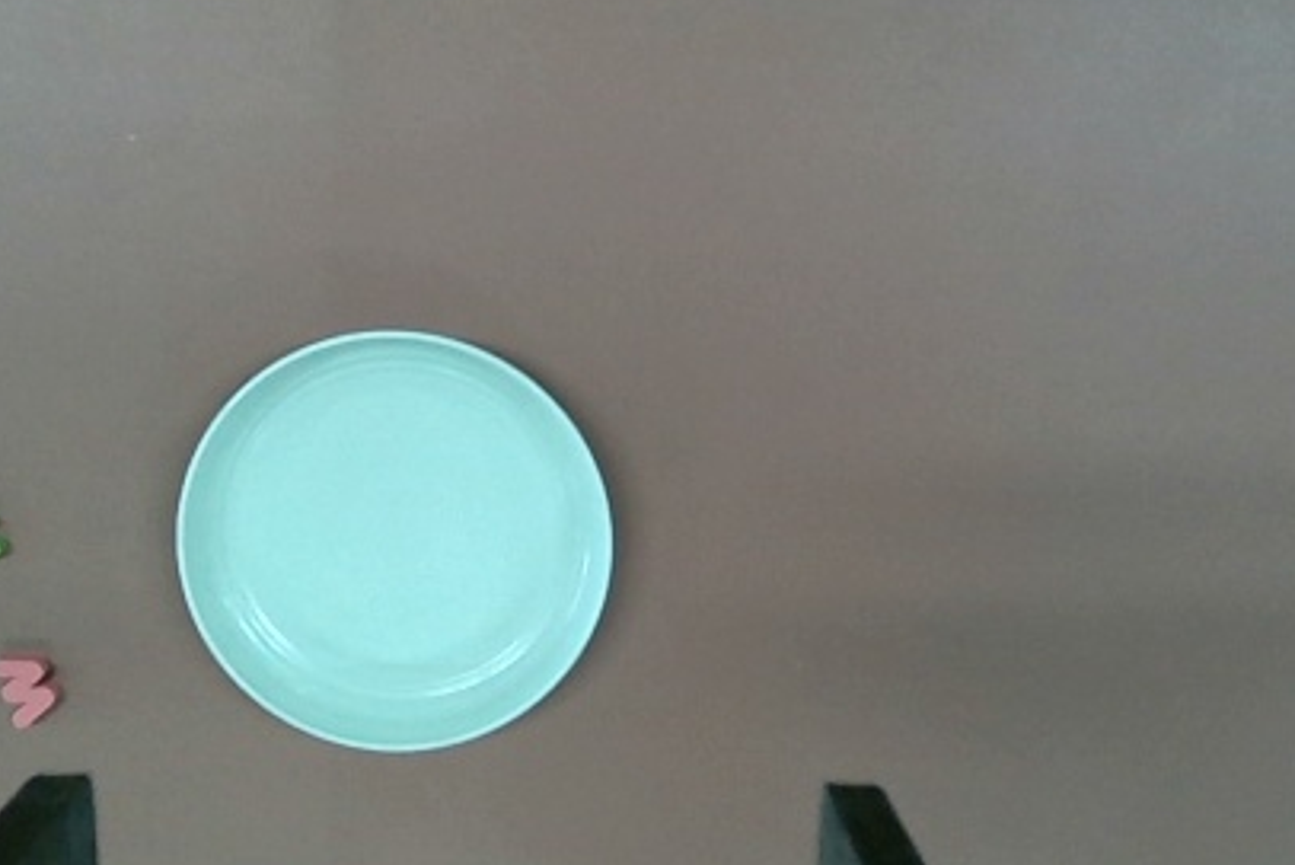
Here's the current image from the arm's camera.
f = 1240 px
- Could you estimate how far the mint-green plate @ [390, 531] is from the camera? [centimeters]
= 58.3
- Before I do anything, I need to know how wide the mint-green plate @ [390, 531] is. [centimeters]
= 19.8
